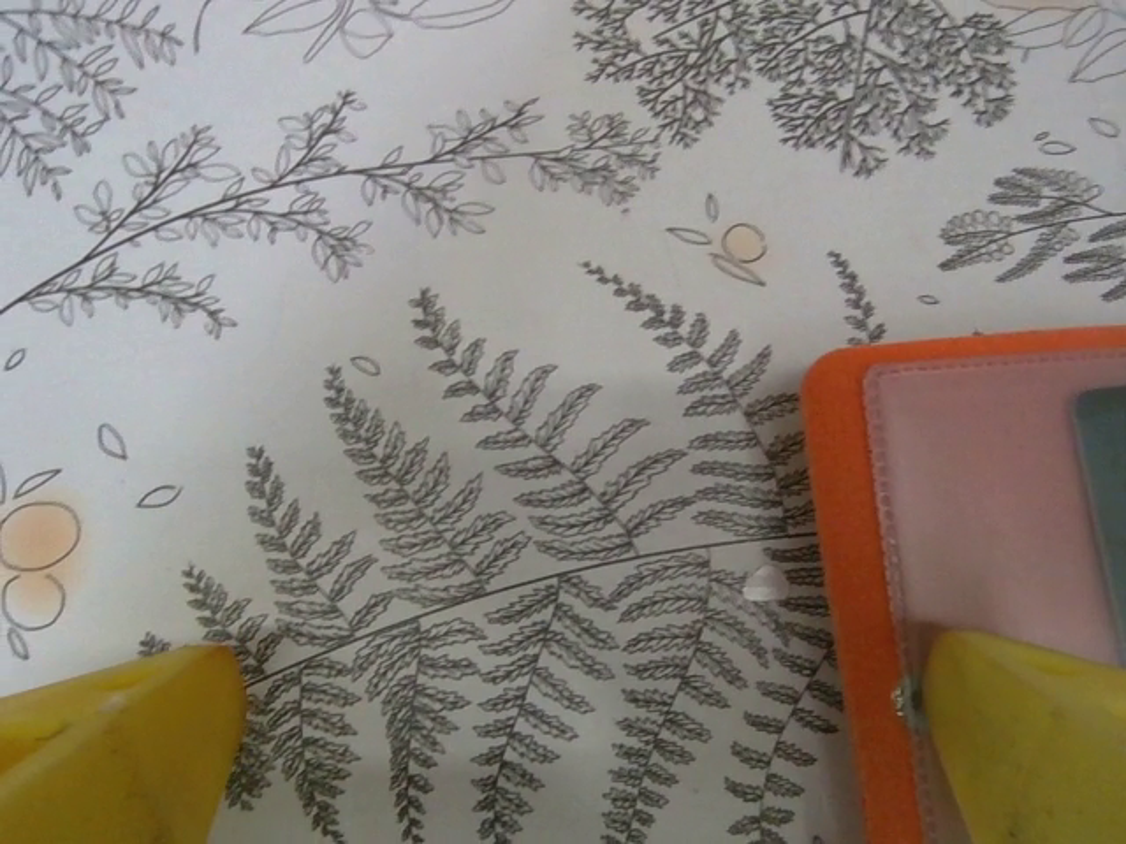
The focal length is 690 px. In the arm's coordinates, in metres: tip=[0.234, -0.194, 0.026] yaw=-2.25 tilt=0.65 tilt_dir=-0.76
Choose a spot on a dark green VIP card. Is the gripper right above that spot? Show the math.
Dark green VIP card: pixel (1100, 408)
Where the gripper would land: (576, 659)
Gap right in the image: about 0.079 m
Gap up in the image: about 0.036 m
Image right, in the arm's axes = (cos(yaw), sin(yaw)) = (cos(-2.25), sin(-2.25)) = (-0.628, -0.778)
Image up, in the arm's axes = (-sin(yaw), cos(yaw)) = (0.778, -0.628)
Move = gap right * image right + gap up * image up = 0.079 * (-0.628, -0.778) + 0.036 * (0.778, -0.628) = (-0.022, -0.084) m
Target = tip + move = (0.234, -0.194) + (-0.022, -0.084) = (0.212, -0.278) m
Distance to move = sqrt((-0.022)^2 + (-0.084)^2) = 0.087 m
Lined up (within 0.02 m)? 0.087 >= 0.02, so no
